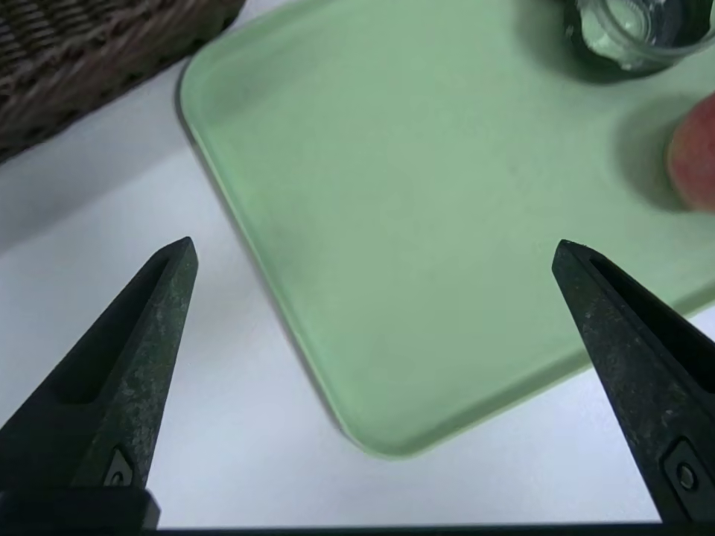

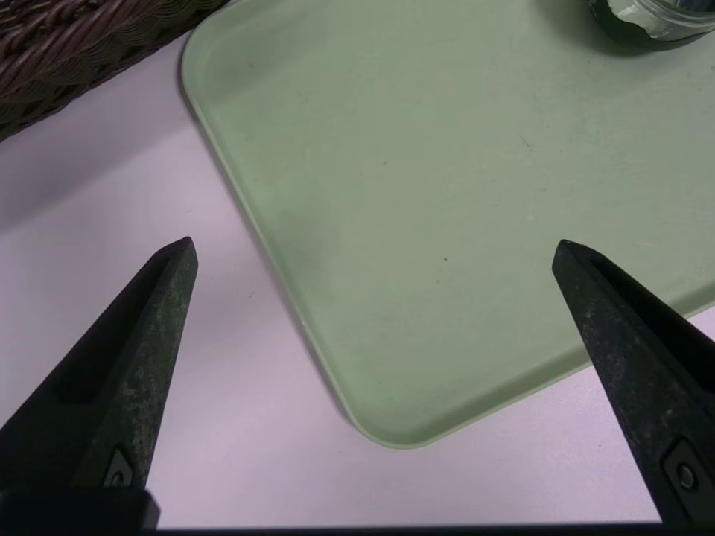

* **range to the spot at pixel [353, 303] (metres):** 0.28
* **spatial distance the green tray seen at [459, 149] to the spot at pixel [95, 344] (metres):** 0.23
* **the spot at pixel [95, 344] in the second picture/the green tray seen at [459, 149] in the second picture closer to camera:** spot at pixel [95, 344] in the second picture
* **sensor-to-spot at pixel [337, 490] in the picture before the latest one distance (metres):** 0.28
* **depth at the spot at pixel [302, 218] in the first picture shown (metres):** 0.29
